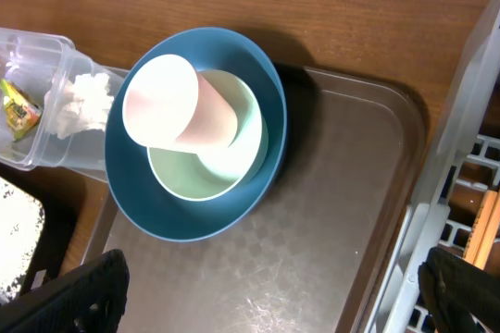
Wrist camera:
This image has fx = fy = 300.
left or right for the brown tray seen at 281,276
right
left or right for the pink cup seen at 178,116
left
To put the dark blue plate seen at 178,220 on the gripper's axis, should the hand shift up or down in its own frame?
down
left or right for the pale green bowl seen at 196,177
left
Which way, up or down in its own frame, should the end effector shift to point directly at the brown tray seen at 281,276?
down
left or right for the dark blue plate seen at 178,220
left
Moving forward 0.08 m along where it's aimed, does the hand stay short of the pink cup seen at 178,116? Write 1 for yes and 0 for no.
1
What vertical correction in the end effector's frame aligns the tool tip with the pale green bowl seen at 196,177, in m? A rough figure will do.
down 0.06 m
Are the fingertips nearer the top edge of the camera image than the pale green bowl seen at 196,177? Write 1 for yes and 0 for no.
0
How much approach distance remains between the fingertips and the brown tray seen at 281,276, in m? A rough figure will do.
0.13 m
